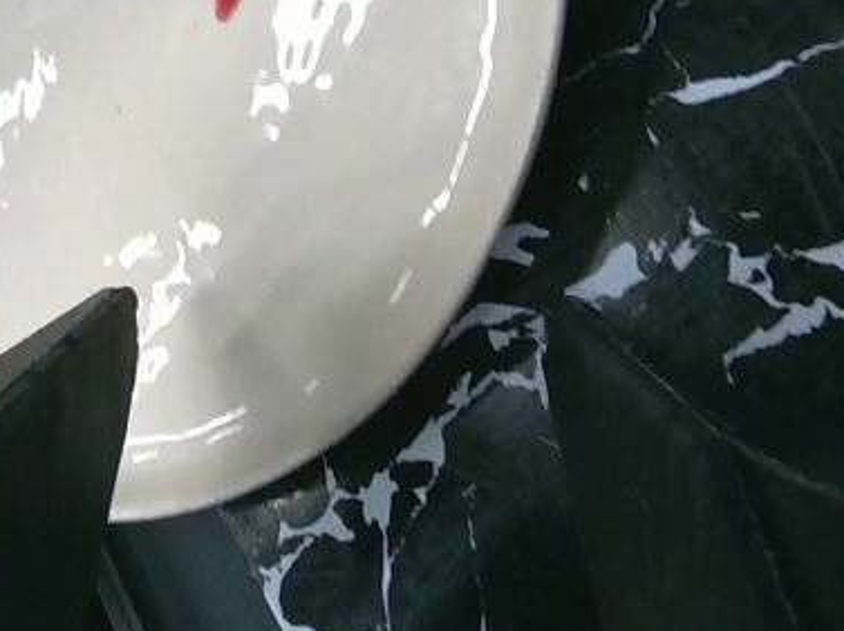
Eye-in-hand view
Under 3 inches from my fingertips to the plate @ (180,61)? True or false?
true
